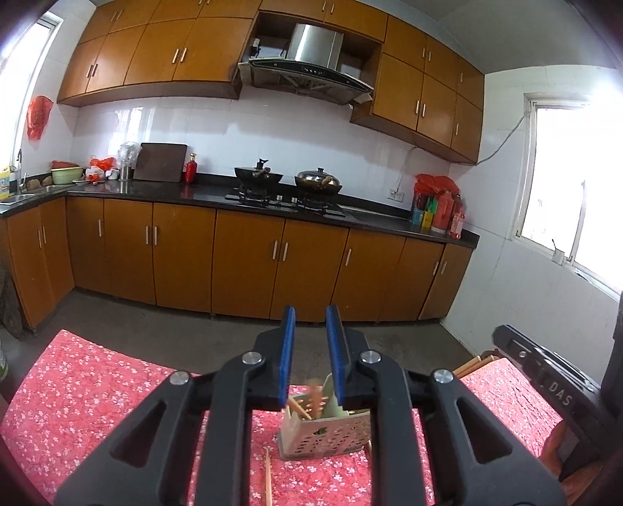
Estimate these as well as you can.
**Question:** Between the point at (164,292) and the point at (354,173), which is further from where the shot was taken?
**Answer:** The point at (354,173)

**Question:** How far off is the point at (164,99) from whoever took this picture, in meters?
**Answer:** 1.29 meters

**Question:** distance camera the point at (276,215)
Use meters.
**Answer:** 1.25 meters

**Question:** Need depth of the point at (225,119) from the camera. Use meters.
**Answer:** 1.47 meters

